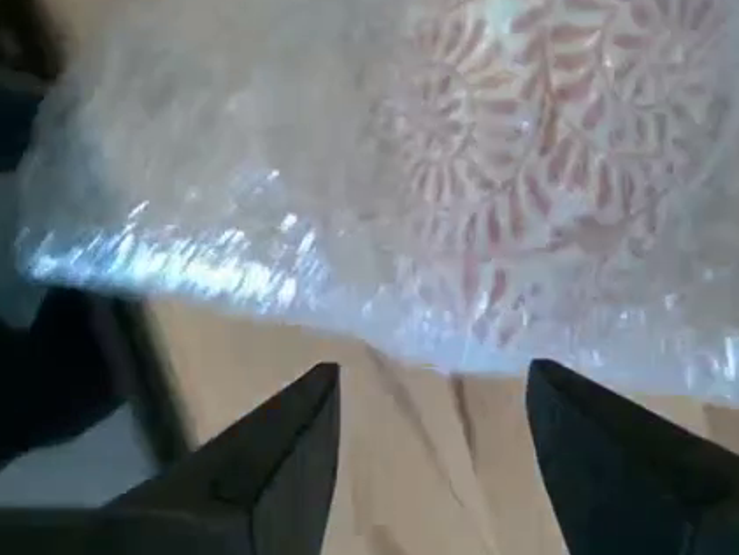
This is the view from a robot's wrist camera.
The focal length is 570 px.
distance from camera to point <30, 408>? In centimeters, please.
20.4
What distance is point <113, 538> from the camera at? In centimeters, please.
3.3
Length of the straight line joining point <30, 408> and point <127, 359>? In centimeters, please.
4.0
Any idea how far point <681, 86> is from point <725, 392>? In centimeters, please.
10.7
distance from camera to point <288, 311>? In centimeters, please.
19.7
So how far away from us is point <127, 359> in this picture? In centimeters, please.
20.0
